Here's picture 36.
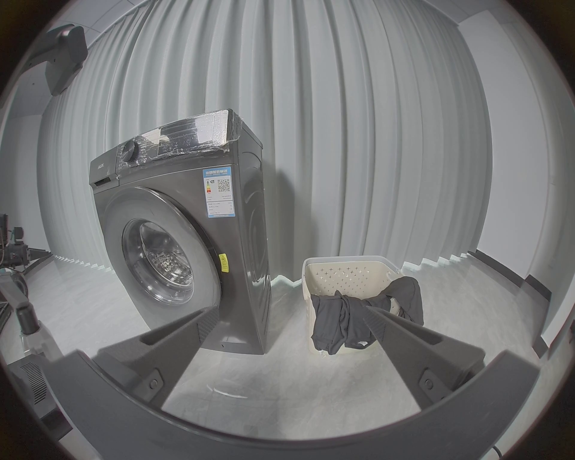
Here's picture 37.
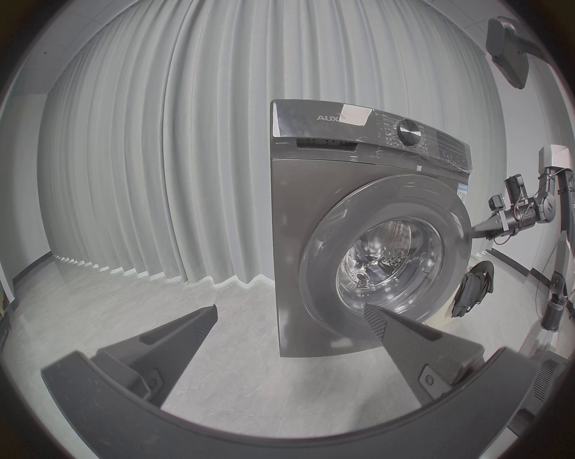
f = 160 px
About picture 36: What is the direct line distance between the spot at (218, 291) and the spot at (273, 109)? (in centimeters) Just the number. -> 92.2
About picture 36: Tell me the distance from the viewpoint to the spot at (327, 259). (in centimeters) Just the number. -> 65.5
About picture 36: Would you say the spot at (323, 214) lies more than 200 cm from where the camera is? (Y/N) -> N
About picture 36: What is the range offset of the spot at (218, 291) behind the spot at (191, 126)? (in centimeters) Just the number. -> 8.8
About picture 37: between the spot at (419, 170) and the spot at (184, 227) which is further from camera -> spot at (184, 227)
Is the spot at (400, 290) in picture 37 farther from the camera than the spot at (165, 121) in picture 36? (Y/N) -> N
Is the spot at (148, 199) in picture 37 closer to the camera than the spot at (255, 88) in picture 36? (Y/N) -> N
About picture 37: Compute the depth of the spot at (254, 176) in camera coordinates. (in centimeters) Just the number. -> 81.5
